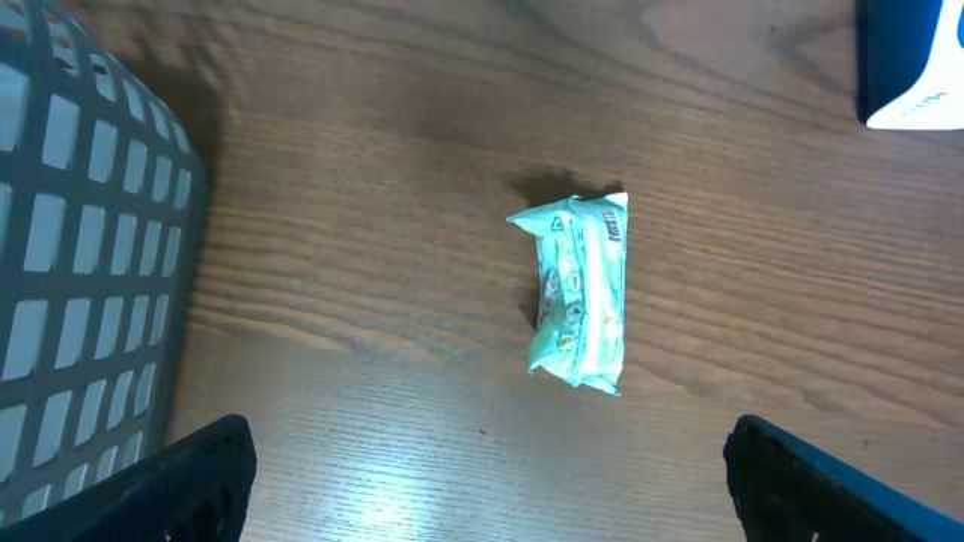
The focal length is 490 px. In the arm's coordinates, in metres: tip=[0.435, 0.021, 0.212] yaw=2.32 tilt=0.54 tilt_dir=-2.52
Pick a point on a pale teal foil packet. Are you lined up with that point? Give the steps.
Pale teal foil packet: pixel (577, 226)
Where the gripper would land: (456, 352)
Offset right in the image ≈ 0.067 m
Offset up in the image ≈ 0.075 m
Image right, in the arm's axes = (cos(yaw), sin(yaw)) = (cos(2.32), sin(2.32)) = (-0.681, 0.732)
Image up, in the arm's axes = (-sin(yaw), cos(yaw)) = (-0.732, -0.681)
Move = offset right · image right + offset up · image up = 0.067 · (-0.681, 0.732) + 0.075 · (-0.732, -0.681) = (-0.101, -0.002) m
Goal = tip + move = (0.435, 0.021) + (-0.101, -0.002) = (0.334, 0.019) m
Length of the move = √((-0.101)² + (-0.002)²) = 0.101 m
Lined up (within 0.02 m)? 0.101 ≥ 0.02, so no
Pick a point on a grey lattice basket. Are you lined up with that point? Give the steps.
Grey lattice basket: pixel (101, 172)
Where the gripper would land: (456, 352)
Offset right in the image ≈ -0.142 m
Offset up in the image ≈ 0.078 m
Image right, in the arm's axes = (cos(yaw), sin(yaw)) = (cos(2.32), sin(2.32)) = (-0.681, 0.732)
Image up, in the arm's axes = (-sin(yaw), cos(yaw)) = (-0.732, -0.681)
Move = offset right · image right + offset up · image up = -0.142 · (-0.681, 0.732) + 0.078 · (-0.732, -0.681) = (0.040, -0.157) m
Goal = tip + move = (0.435, 0.021) + (0.040, -0.157) = (0.475, -0.136) m
Length of the move = √(0.040² + (-0.157)²) = 0.162 m
Lined up (within 0.02 m)? 0.162 ≥ 0.02, so no
